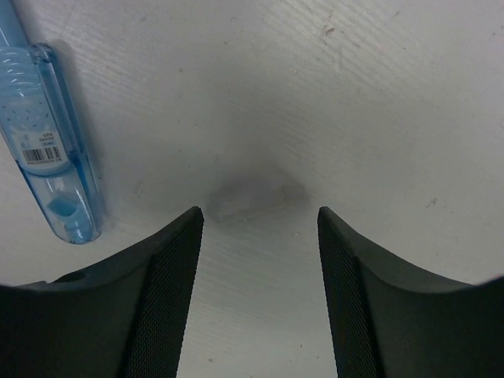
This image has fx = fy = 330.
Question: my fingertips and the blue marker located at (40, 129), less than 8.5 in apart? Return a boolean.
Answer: true

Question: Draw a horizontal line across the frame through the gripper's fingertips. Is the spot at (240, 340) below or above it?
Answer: below

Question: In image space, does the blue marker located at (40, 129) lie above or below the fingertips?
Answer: above

